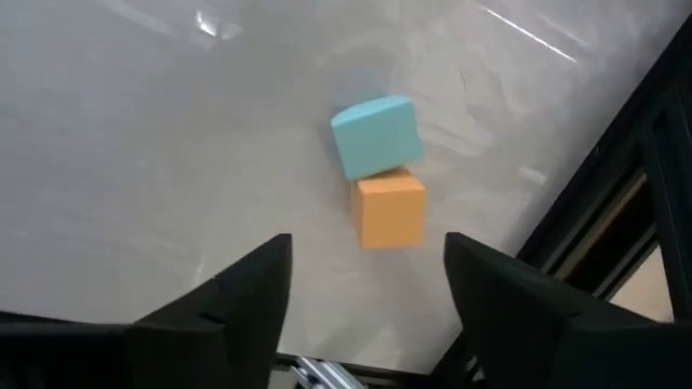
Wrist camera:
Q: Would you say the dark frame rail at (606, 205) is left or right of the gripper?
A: Right.
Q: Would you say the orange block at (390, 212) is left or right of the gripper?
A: Right.
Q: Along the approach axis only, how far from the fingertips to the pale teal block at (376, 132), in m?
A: 0.063 m.
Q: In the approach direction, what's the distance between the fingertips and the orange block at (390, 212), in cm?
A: 5.6 cm.
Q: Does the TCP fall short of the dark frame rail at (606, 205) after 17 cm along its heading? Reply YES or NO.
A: NO.
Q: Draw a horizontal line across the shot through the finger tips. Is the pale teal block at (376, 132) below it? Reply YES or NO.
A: NO.
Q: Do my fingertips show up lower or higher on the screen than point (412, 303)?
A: Higher.
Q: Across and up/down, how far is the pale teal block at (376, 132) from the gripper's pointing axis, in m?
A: Right 0.004 m and up 0.025 m.
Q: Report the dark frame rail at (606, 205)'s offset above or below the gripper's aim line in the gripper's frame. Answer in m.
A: Down 0.023 m.
